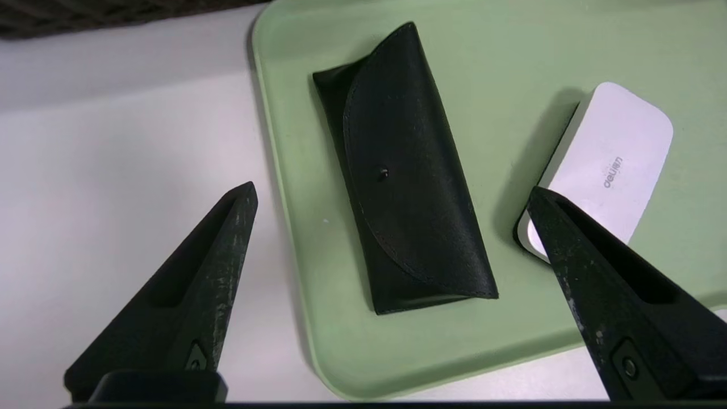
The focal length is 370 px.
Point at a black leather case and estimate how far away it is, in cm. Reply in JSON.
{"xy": [427, 264], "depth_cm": 20.4}
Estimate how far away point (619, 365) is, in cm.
7.9
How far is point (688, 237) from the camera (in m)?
0.258
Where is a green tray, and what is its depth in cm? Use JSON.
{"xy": [521, 54], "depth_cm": 26.7}
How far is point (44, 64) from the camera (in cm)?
23.7
